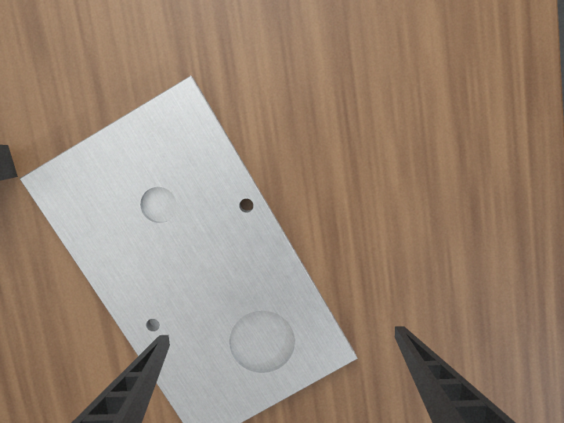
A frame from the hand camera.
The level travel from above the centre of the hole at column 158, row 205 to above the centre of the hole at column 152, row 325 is 0.061 metres.
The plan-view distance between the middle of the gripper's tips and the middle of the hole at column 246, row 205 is 0.043 metres.
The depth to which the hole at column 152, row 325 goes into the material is 0.006 metres.
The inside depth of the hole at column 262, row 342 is 0.003 metres.
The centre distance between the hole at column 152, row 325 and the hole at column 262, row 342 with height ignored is 0.055 metres.
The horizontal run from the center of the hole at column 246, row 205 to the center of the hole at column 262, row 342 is 0.070 metres.
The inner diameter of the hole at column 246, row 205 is 0.007 metres.
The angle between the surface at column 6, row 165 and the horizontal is 90 degrees.
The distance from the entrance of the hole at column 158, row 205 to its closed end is 0.003 metres.
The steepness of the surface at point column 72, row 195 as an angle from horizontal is 0 degrees.
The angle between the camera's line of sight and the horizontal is 82 degrees.
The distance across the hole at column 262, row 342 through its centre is 0.033 metres.
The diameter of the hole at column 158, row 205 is 0.017 metres.
